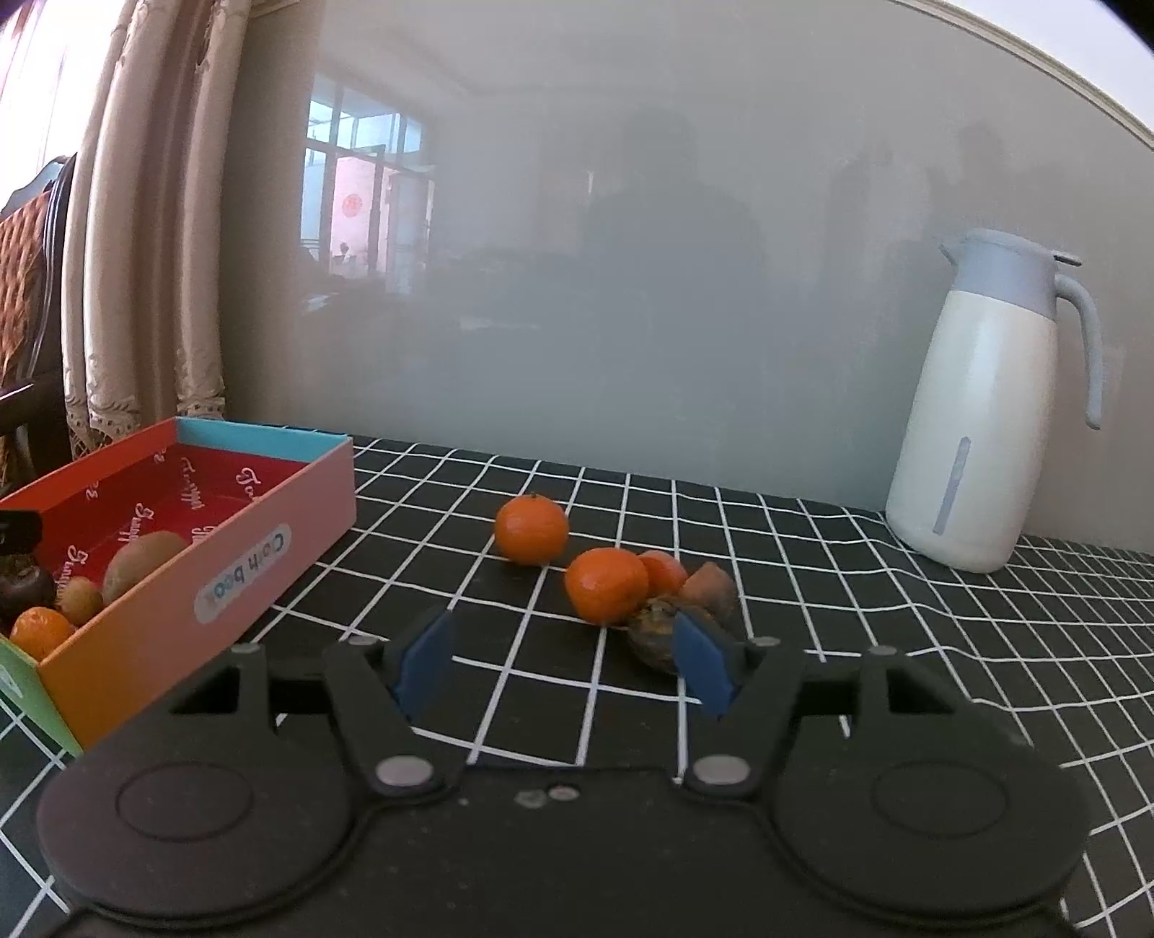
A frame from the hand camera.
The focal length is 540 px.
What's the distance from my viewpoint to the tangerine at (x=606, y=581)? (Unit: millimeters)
Roughly 242 millimeters from the viewpoint.
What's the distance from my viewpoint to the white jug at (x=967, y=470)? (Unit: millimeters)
Roughly 311 millimeters from the viewpoint.
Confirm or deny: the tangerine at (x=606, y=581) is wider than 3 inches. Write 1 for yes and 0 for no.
0
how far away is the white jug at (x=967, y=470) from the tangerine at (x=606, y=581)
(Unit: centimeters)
Straight line: 28.6 centimeters.
